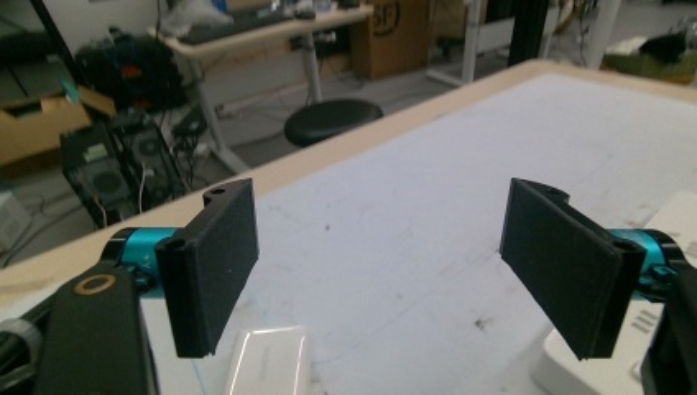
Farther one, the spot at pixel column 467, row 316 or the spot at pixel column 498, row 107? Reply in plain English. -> Ranking the spot at pixel column 467, row 316 and the spot at pixel column 498, row 107 by depth, the farther comes out as the spot at pixel column 498, row 107.
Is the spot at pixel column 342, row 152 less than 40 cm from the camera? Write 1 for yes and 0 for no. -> 0
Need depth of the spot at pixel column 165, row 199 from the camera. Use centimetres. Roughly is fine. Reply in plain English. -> Along the camera's viewing axis, the spot at pixel column 165, row 199 is 149 cm out.
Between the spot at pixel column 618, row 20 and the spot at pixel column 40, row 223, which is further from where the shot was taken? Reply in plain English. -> From the camera's viewpoint, the farther of the spot at pixel column 40, row 223 and the spot at pixel column 618, row 20 is the spot at pixel column 618, row 20.
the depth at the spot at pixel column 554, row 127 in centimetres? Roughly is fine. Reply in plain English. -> Looking through the camera, the spot at pixel column 554, row 127 is about 46 cm away.
